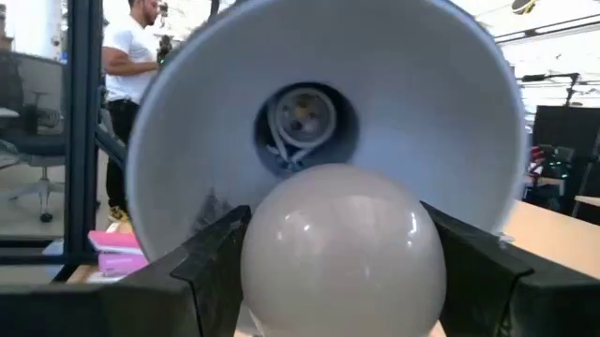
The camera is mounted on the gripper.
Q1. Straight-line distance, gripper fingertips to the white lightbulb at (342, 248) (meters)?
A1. 0.035

